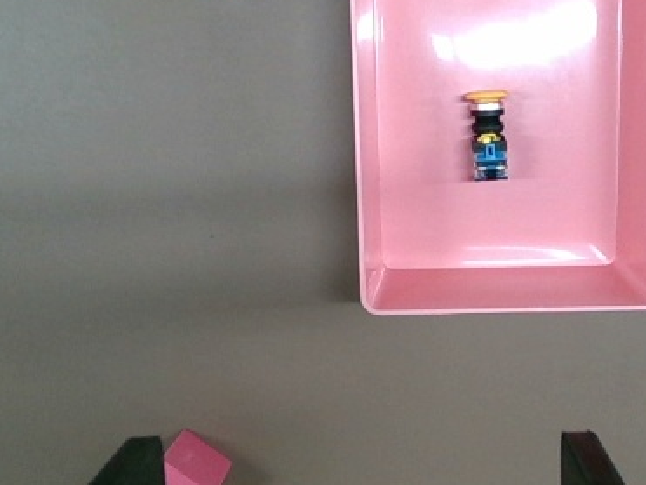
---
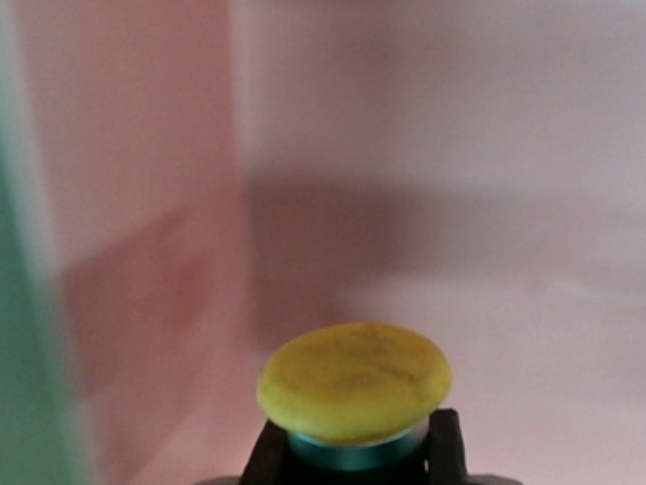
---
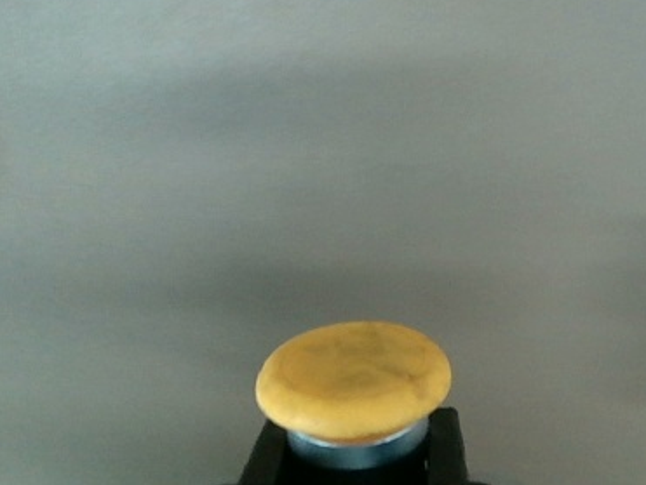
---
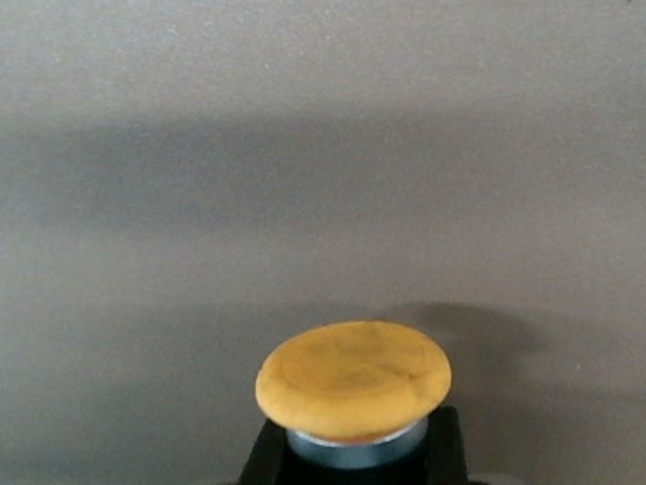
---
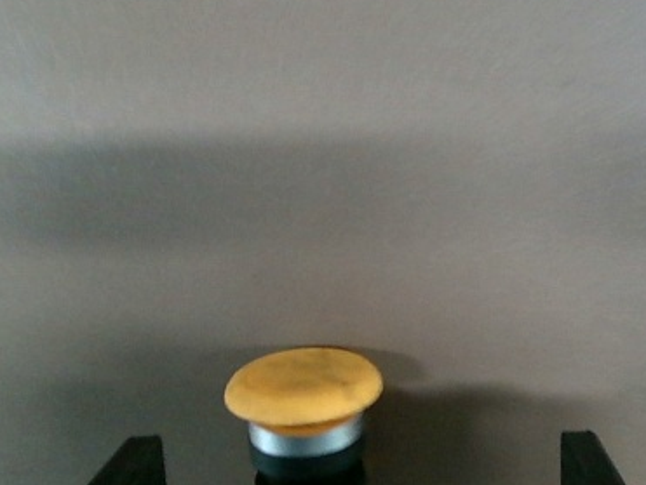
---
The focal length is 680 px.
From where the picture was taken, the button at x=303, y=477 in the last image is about 0.17 m away.
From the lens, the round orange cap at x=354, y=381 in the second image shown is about 0.14 m away.
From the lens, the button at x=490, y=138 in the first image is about 0.56 m away.
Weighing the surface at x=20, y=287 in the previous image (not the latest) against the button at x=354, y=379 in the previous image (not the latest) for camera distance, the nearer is the button at x=354, y=379 in the previous image (not the latest).
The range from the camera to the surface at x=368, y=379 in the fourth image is 0.14 m.
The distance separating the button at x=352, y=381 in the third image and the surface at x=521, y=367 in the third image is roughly 0.18 m.
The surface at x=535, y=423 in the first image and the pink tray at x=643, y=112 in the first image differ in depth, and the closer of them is the pink tray at x=643, y=112 in the first image.
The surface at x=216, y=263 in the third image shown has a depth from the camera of 0.33 m.
